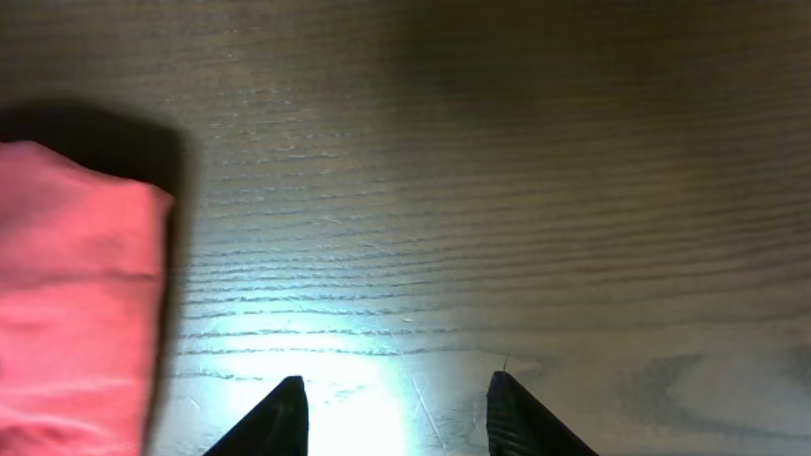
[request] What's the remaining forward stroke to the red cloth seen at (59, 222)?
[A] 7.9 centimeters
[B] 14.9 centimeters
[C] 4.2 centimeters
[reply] A
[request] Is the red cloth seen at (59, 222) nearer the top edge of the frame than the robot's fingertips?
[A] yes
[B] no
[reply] A
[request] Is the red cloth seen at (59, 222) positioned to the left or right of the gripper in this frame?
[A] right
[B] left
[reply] B
